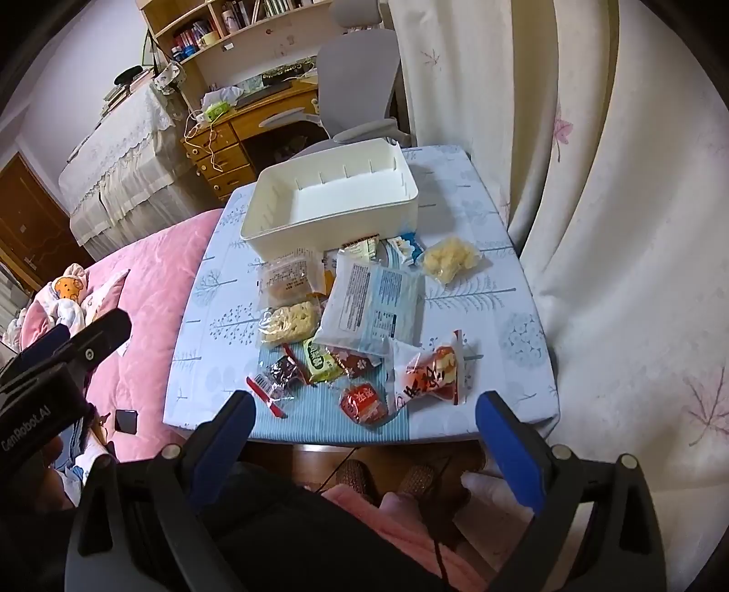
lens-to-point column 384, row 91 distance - 72.8 centimetres
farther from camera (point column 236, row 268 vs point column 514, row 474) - Point column 236, row 268
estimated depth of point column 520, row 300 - 38.3 centimetres
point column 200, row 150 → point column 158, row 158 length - 27.0 centimetres
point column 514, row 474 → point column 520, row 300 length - 37.0 centimetres
